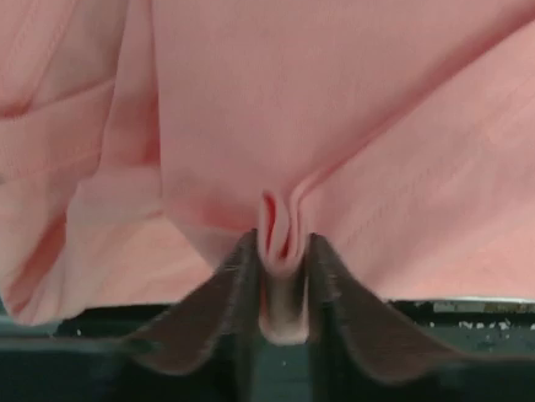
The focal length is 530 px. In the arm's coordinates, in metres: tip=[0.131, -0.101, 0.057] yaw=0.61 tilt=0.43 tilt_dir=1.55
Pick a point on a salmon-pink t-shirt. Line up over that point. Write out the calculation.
Salmon-pink t-shirt: at (396, 43)
Spot straight below the gripper: (267, 209)
Error right in the image ~ 0.050 m
Error up in the image ~ 0.042 m
Image right, in the arm's axes = (cos(yaw), sin(yaw)) = (cos(0.61), sin(0.61)) = (0.820, 0.573)
Image up, in the arm's axes = (-sin(yaw), cos(yaw)) = (-0.573, 0.820)
Move = error right * image right + error up * image up = 0.050 * (0.820, 0.573) + 0.042 * (-0.573, 0.820) = (0.017, 0.063) m
Target = tip + move = (0.131, -0.101) + (0.017, 0.063) = (0.148, -0.038) m
Distance to move = sqrt(0.017**2 + 0.063**2) = 0.065 m
Lined up to begin with (within 0.02 m)? 0.065 >= 0.02, so no
